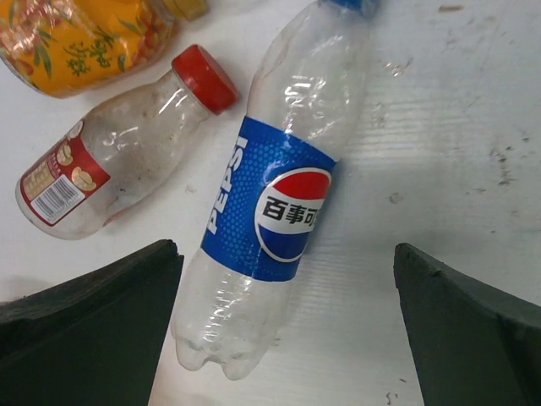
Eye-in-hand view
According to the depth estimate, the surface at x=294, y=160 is 18.0cm from the camera.
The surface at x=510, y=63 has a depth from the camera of 18.9cm.
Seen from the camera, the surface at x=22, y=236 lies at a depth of 31.3cm.
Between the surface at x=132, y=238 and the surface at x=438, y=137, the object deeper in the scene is the surface at x=132, y=238.
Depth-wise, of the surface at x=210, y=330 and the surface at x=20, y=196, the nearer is the surface at x=210, y=330.
